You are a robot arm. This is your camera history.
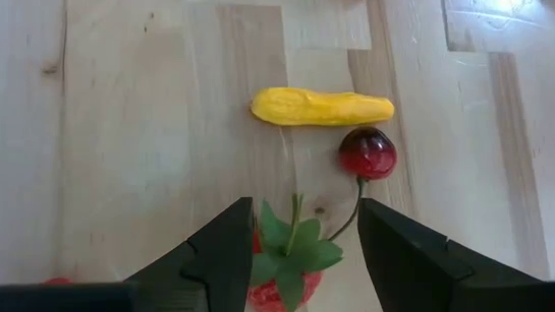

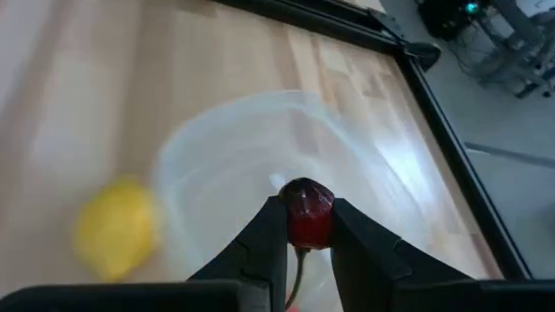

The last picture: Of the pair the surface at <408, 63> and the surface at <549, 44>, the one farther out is the surface at <549, 44>.
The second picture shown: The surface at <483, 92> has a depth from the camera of 2.87 m.
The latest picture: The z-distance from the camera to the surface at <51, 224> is 0.19 m.
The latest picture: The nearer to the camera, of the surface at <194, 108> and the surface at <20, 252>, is the surface at <20, 252>.
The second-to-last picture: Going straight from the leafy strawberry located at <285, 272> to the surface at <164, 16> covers 0.11 m.
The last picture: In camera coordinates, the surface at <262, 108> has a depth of 0.25 m.
